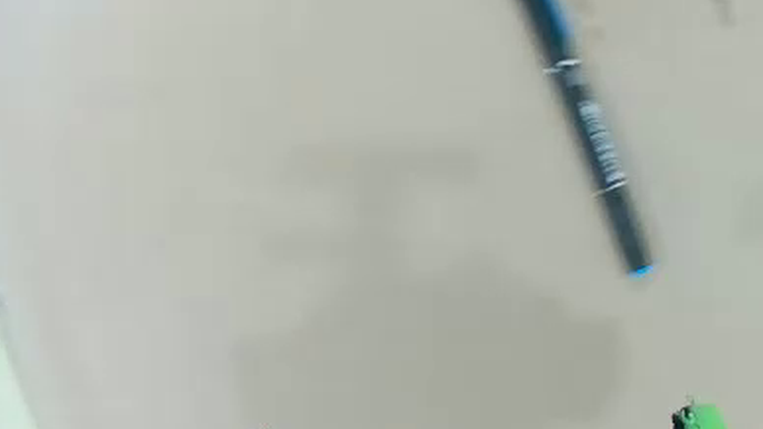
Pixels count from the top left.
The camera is 28.3 cm above the tabletop.
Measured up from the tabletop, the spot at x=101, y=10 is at 0.0 cm.
